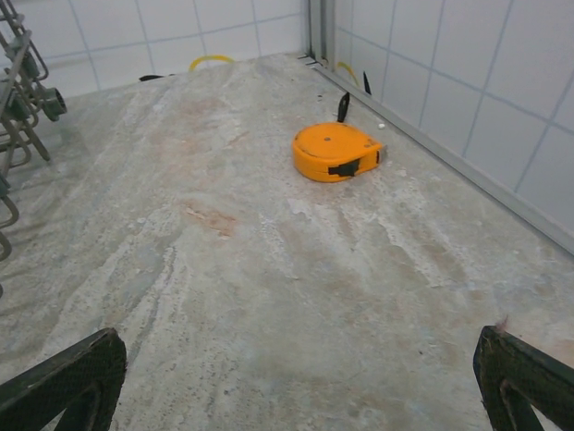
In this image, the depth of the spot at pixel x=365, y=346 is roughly 175 millimeters.
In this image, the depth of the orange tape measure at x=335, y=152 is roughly 267 millimeters.
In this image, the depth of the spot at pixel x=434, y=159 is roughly 287 millimeters.
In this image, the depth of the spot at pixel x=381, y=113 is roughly 346 millimeters.
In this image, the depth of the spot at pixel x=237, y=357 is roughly 175 millimeters.
